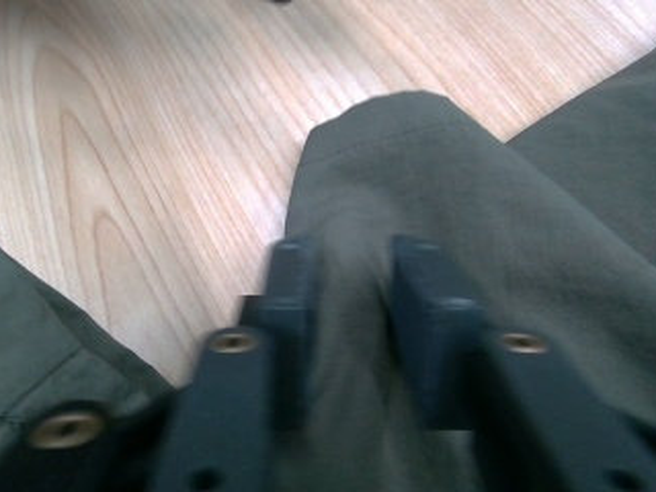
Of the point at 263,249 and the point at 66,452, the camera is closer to the point at 66,452.
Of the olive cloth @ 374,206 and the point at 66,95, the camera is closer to the olive cloth @ 374,206.
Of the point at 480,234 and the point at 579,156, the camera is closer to the point at 480,234.
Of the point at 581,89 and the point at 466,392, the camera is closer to the point at 466,392.
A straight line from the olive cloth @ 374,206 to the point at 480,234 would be 1.1 in long.
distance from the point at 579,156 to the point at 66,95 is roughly 7.2 in
